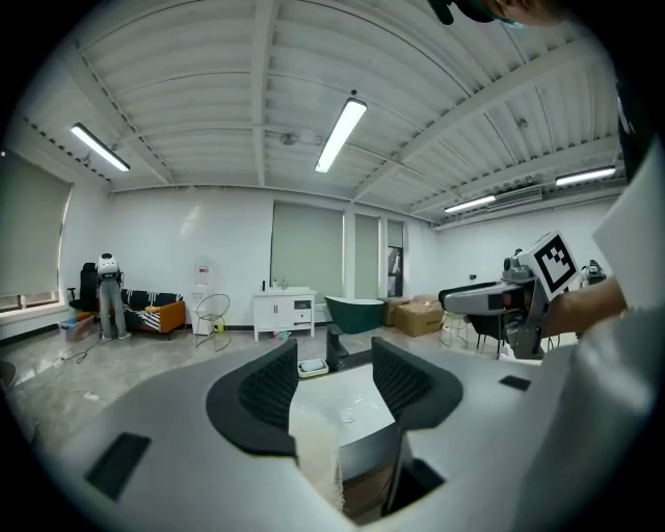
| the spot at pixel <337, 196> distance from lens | 3.03 m |
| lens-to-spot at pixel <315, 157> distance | 2.09 m |
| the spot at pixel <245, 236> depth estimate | 2.61 m |
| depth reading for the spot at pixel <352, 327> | 2.65 m |
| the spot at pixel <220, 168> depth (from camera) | 2.10 m |
